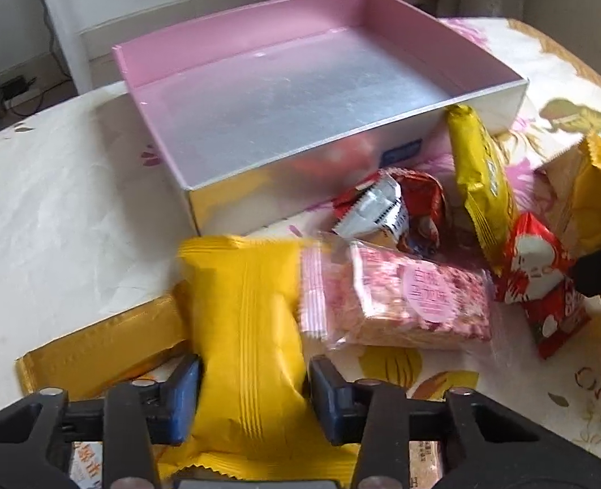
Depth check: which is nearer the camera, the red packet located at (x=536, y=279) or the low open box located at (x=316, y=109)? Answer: The red packet.
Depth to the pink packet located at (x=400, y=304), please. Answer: 6 in.
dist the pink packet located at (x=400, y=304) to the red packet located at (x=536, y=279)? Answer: 3 in.
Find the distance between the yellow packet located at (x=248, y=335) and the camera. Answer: 6 in.
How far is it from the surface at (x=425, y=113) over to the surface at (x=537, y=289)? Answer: 4 in.
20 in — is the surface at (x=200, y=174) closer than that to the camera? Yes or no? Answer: Yes.
